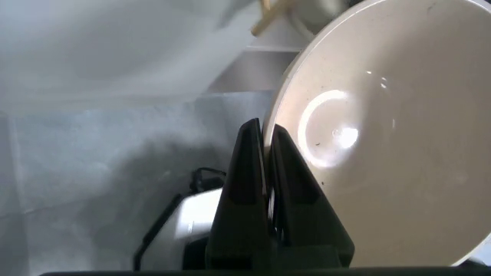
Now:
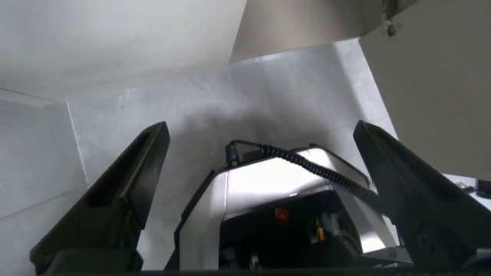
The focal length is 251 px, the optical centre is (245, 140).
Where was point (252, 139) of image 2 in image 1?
[208, 167]
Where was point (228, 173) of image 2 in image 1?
[193, 198]
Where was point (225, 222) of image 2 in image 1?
[189, 245]
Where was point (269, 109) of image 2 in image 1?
[226, 139]
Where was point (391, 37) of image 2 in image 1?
hidden
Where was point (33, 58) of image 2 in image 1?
[39, 78]
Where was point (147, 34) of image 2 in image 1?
[154, 70]
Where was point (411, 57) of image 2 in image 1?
hidden
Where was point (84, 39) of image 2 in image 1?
[100, 69]
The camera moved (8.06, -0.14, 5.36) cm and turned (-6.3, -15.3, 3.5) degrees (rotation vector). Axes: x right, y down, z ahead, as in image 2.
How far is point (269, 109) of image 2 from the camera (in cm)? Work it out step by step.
Match in image 1: (226, 139)
Lens distortion: small
With the camera's turn undone = (226, 139) rotated by (6.3, 15.3, -3.5) degrees = (293, 110)
Disparity in x = 293 - 269 = 24 px
Pixels from centre = 293 - 245 = 48 px
Depth = (focal length * move right - pixels from centre * move ahead) / disparity = (251 * 8.06 - 48 * 5.36) / 24 = (2023.06 - 257.28) / 24 = 1765.78 / 24 = 73.6 cm
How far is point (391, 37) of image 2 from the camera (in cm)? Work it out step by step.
Match in image 1: hidden, so can't triangulate
Estimated depth: about 55.5 cm
